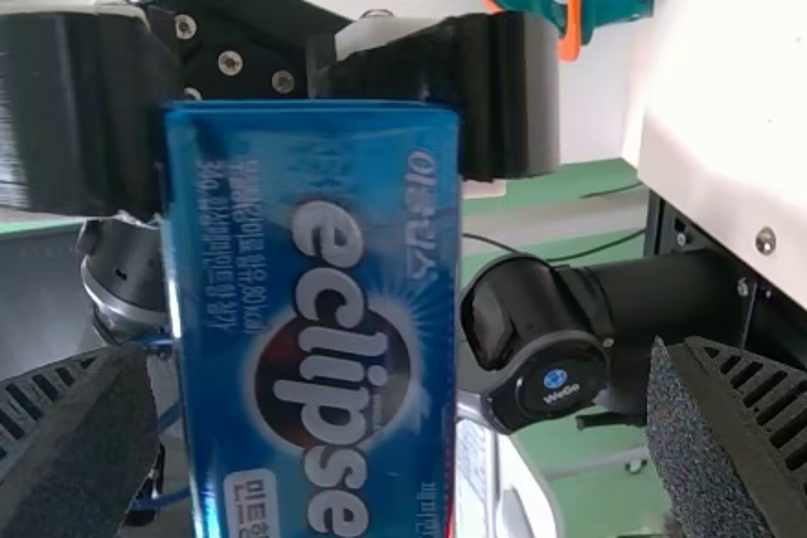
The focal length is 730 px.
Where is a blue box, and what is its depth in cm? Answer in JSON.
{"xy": [311, 234], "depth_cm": 8.6}
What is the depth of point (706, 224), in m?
0.432
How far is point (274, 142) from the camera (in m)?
0.082
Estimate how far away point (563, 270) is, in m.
0.438
